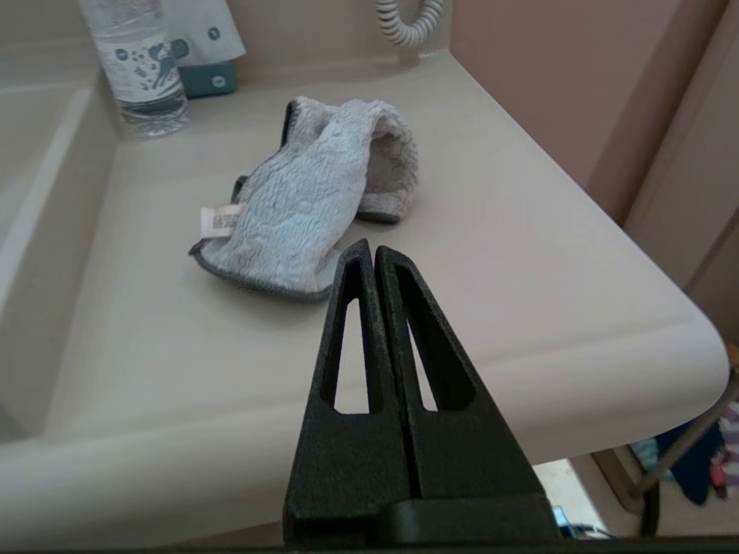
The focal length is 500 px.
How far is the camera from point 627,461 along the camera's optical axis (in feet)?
3.46

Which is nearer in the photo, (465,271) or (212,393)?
(212,393)

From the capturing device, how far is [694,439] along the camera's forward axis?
3.002 feet

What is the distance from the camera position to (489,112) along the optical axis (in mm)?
488

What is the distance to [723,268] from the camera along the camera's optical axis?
80.0cm

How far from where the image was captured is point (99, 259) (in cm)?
33.7

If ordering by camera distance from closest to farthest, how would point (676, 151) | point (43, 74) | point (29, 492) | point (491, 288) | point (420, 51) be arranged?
1. point (29, 492)
2. point (491, 288)
3. point (43, 74)
4. point (420, 51)
5. point (676, 151)

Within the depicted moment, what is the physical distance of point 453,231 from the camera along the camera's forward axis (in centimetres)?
36.1

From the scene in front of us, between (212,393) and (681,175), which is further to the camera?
(681,175)

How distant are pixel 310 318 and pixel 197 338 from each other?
0.224 feet

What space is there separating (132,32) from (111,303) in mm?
228

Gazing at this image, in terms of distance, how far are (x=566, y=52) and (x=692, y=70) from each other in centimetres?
20.5

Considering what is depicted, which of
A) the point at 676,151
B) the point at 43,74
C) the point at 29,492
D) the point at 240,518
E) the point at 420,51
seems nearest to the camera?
the point at 29,492

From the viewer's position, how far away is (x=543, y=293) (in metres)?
0.32

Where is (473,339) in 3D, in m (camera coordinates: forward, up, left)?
(0.291, -0.036, -0.060)

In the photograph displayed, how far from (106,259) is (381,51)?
0.39m

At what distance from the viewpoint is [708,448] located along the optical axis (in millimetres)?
999

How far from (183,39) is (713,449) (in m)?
1.16

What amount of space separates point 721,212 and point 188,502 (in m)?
0.77

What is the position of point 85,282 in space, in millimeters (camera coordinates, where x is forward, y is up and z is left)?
(322, -3, 191)

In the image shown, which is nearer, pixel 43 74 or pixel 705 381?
pixel 705 381

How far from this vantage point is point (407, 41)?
51.4cm

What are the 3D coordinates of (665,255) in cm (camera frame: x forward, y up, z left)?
(82.4, 3.4, -47.8)
